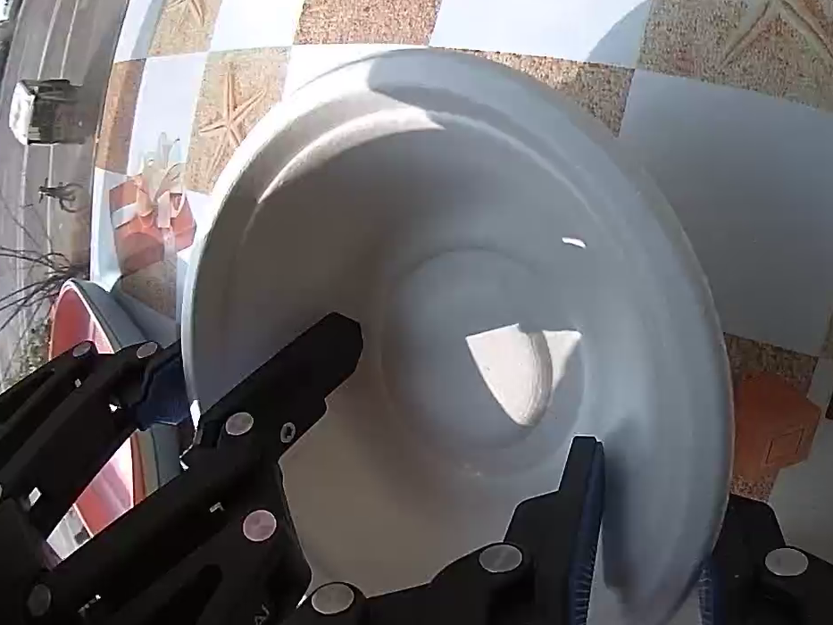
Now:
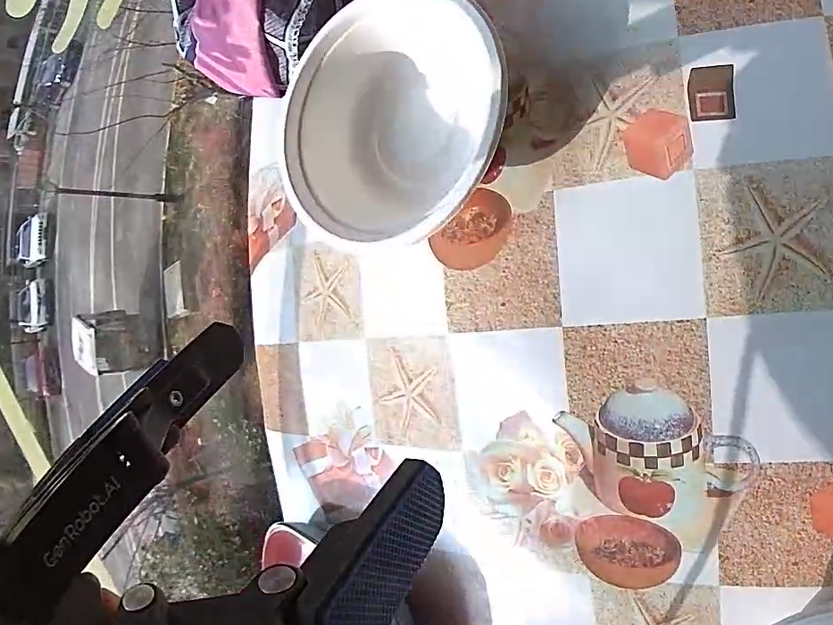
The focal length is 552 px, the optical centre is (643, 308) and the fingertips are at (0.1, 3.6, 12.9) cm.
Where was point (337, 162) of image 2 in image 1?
out of view
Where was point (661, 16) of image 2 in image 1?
out of view
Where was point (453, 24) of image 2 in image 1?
out of view
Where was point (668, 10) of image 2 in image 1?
out of view
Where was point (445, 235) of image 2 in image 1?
out of view
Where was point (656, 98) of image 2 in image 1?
out of view
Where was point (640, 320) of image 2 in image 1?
[537, 53]
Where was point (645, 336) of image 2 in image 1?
[536, 76]
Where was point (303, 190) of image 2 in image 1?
out of view
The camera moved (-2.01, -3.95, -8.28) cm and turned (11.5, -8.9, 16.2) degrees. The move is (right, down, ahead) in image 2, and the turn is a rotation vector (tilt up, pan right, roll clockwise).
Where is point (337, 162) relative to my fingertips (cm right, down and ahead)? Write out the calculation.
Same point in image 1: out of view, so can't triangulate
Depth ≈ 25.3 cm
Right of the camera ≈ -16.2 cm
Down from the camera ≈ -7.8 cm
Offset = (right, down, depth) - fingertips = (-16.2, -7.8, 25.3) - (0.1, 3.6, 12.9) = (-16.3, -11.4, 12.4) cm
Would the fingertips close on that exact spot? no
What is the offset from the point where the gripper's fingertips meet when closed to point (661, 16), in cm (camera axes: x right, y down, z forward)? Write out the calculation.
Same point in image 1: out of view, so can't triangulate
Depth ≈ 22.9 cm
Right of the camera ≈ 0.8 cm
Down from the camera ≈ -13.5 cm
Offset = (right, down, depth) - fingertips = (0.8, -13.5, 22.9) - (0.1, 3.6, 12.9) = (0.7, -17.1, 10.0) cm
Would the fingertips close on that exact spot? no
